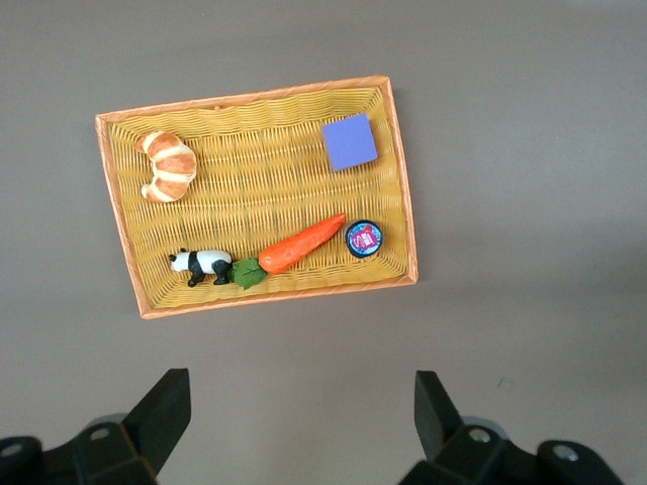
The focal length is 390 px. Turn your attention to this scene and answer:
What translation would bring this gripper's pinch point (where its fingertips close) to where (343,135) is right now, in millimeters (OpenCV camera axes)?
(32, -208, 351)

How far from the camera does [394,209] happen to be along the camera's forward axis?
54.9 cm

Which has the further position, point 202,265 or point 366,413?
point 366,413

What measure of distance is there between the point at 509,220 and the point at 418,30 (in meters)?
0.311

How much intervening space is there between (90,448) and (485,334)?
2.008 ft

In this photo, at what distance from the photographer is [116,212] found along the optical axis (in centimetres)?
52.3

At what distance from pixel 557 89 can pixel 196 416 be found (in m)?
0.750

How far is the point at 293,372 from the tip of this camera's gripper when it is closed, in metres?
0.479

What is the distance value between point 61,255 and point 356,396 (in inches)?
19.99

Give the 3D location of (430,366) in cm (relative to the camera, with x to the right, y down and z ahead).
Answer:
(16.5, 19.1, 62.3)

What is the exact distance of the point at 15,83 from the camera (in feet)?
1.839

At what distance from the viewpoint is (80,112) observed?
0.567 metres

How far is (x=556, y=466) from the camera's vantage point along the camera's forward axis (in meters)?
0.092

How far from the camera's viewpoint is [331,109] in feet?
1.799

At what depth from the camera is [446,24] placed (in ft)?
1.834

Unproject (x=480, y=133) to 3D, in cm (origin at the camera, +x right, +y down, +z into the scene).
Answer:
(22.9, -16.8, 57.9)

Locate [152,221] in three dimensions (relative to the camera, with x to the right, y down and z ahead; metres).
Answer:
(-0.257, -0.037, 0.573)

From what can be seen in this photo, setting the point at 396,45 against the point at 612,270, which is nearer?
the point at 396,45

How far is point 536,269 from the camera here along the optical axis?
0.607 m

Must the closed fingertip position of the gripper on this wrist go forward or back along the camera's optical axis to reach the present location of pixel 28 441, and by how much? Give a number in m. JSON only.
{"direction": "back", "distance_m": 0.062}

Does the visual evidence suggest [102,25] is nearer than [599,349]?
Yes

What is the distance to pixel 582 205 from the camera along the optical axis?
595 mm

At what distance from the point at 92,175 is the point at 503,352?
690 millimetres

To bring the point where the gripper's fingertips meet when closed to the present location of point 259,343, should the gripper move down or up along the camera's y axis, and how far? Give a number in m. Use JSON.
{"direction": "down", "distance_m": 0.089}

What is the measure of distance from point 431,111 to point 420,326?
32.7 cm
